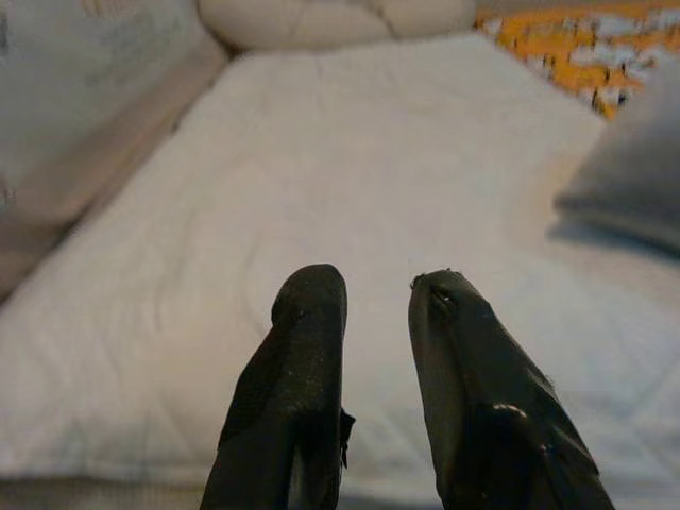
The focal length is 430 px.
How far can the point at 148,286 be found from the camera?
43.2cm

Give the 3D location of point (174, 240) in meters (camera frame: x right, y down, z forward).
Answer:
(-0.192, -0.019, 0.495)

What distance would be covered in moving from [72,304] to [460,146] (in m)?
0.533

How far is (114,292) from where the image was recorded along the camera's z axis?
1.405 feet

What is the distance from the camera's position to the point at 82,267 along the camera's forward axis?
0.469 metres

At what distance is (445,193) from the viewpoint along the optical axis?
1.768 feet

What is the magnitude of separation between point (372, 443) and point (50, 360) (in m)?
0.278

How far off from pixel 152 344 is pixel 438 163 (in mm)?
430

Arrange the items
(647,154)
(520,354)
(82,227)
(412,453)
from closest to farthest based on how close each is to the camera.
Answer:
1. (520,354)
2. (412,453)
3. (647,154)
4. (82,227)

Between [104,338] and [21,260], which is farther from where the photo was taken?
[21,260]

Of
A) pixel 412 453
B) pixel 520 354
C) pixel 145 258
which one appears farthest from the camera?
pixel 145 258

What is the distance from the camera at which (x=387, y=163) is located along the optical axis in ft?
2.025

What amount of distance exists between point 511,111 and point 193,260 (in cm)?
58.0

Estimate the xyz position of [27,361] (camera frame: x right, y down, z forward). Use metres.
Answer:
(-0.268, 0.088, 0.367)

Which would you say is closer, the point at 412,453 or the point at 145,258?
the point at 412,453

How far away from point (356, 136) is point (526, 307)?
42.4 cm

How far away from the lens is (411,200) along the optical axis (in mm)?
534

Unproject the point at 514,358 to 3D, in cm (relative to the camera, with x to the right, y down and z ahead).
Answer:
(2.7, 1.6, 6.7)

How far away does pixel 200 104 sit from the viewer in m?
0.890

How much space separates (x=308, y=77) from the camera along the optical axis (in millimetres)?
964

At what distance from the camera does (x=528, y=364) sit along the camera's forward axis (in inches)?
2.63

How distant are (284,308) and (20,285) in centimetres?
50.1

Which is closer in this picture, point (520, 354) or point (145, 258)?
point (520, 354)
